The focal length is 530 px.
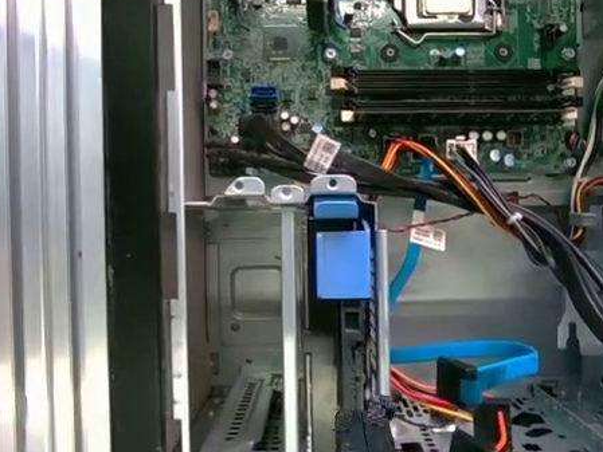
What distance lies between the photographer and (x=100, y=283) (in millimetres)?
370

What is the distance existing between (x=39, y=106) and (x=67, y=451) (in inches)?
9.36

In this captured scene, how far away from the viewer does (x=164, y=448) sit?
7.66 inches

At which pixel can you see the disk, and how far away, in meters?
[344, 264], 0.206 meters

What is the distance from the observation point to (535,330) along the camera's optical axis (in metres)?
0.362

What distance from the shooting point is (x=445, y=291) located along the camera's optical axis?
363 mm

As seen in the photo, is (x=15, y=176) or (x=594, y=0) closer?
(x=594, y=0)

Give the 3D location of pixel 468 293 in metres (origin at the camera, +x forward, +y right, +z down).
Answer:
(0.362, 0.115, 0.046)

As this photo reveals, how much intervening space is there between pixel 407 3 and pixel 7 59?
0.271 metres

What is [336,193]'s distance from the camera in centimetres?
20.6

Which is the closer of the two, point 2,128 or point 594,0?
point 594,0

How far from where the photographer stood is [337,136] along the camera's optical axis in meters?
0.344

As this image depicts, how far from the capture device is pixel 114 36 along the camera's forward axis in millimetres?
189

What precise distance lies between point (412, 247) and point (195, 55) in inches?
6.87

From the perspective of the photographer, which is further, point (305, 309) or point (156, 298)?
point (305, 309)

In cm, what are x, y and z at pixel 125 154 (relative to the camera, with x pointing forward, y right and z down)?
(19.0, -6.2, -2.5)

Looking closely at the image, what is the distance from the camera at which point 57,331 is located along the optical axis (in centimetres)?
37.1

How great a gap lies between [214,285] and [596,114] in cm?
27.7
